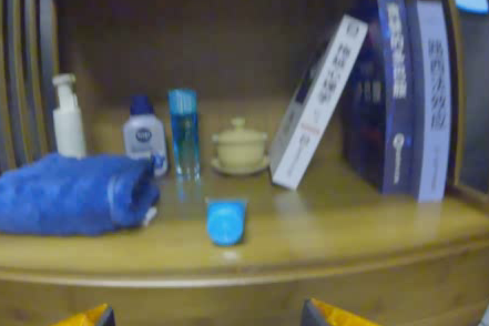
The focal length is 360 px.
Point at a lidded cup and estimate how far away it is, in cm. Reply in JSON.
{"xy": [241, 148], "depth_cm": 49.8}
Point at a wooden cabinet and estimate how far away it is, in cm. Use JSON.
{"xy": [46, 292], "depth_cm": 26.6}
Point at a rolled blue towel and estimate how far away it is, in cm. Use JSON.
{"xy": [68, 194], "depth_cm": 32.0}
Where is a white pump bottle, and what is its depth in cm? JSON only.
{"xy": [68, 116], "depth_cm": 48.2}
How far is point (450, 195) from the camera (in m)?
0.355
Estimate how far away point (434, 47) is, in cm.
30.9
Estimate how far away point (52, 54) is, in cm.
52.0
